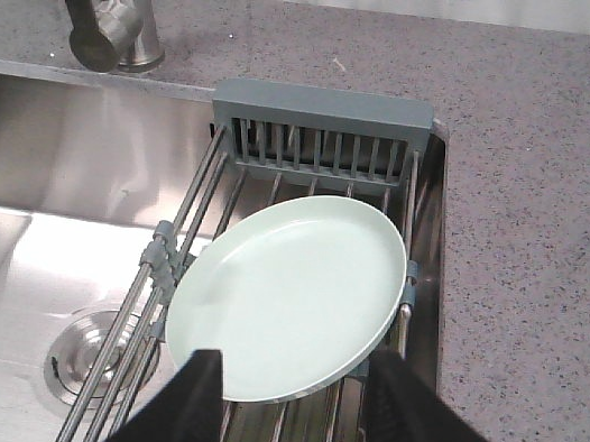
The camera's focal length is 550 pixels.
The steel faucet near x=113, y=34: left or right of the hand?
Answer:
My answer: left.
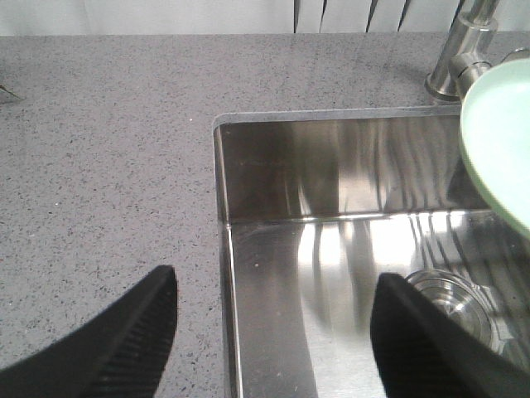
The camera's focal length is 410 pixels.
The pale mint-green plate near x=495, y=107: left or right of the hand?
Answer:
My answer: right.
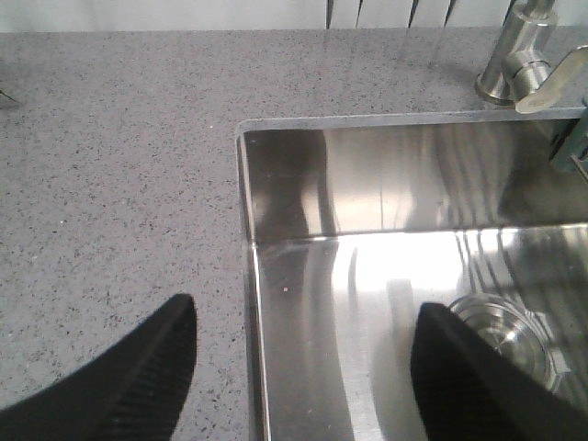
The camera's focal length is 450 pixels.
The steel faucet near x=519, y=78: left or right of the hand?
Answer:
My answer: right.
